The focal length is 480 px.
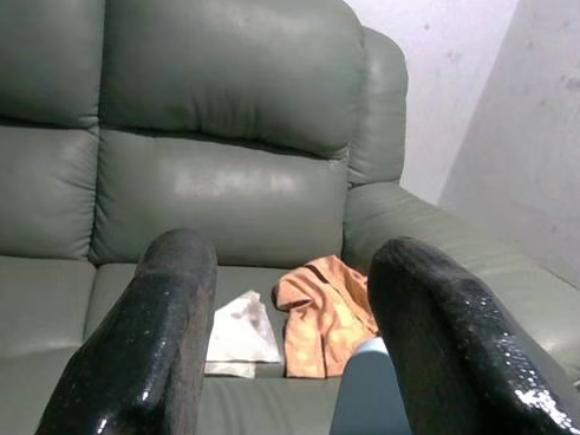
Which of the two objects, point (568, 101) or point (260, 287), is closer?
point (260, 287)

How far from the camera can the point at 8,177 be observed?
2.710ft

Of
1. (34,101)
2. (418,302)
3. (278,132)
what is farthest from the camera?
(278,132)

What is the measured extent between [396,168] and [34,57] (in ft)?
2.631

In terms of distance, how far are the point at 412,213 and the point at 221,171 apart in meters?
0.403

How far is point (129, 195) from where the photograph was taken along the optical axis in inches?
34.82

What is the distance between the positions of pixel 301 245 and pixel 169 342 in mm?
938

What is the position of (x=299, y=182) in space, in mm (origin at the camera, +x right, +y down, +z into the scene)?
(20, -73, 1005)

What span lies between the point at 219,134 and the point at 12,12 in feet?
1.382

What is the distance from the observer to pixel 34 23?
0.812m

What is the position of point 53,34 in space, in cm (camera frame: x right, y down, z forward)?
(-41.9, -32.4, 82.3)

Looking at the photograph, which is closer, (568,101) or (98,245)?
(98,245)

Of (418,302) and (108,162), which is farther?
(108,162)

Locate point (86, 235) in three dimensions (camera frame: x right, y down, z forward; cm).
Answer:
(-38.1, 3.5, 88.1)

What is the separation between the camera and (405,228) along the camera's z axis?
963 mm

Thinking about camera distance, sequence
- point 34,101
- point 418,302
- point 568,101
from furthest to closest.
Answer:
point 568,101
point 34,101
point 418,302

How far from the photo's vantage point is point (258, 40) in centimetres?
90.8

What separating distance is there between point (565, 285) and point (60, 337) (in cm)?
81.7

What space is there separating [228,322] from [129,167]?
357mm

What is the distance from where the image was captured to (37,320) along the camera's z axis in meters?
0.684

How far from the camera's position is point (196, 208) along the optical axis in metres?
0.906

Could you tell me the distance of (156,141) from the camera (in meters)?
0.920

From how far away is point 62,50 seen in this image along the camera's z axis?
830mm
